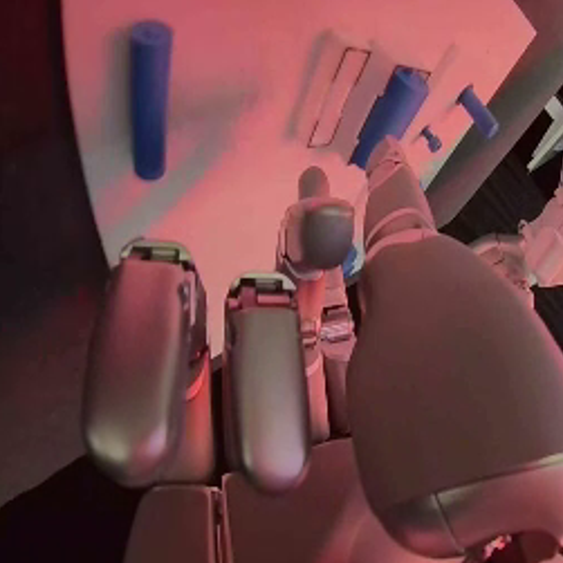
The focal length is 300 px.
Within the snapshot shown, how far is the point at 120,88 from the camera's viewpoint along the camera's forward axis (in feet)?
0.324

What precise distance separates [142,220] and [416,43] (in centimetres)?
17.7

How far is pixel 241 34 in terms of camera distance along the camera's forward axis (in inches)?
4.21

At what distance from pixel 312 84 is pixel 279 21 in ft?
0.130

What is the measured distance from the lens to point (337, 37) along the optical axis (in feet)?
0.415

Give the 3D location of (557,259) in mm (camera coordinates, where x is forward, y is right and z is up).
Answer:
(233, 291, 16)

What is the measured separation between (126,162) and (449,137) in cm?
31.2

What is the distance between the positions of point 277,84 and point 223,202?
0.219ft

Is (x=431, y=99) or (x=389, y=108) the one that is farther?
(x=431, y=99)

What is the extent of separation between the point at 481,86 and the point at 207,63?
10.60 inches

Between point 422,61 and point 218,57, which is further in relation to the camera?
point 422,61

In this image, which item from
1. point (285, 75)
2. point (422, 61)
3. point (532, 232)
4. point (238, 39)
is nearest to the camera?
point (238, 39)

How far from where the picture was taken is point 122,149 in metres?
0.118

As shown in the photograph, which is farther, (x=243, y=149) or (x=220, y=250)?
(x=220, y=250)

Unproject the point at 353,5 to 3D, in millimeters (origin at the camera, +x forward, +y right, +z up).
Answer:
(116, 27, 103)

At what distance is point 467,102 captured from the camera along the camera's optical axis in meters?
0.210

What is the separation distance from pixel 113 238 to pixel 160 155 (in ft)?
0.187

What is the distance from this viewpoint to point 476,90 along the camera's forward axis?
234 mm

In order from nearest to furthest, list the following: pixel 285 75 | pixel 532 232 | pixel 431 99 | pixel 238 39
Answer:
1. pixel 238 39
2. pixel 285 75
3. pixel 431 99
4. pixel 532 232

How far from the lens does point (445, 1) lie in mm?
132

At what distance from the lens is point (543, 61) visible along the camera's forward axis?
0.268 meters

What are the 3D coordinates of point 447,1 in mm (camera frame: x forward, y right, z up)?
(132, 90, 138)

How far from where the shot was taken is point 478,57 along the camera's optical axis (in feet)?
0.626
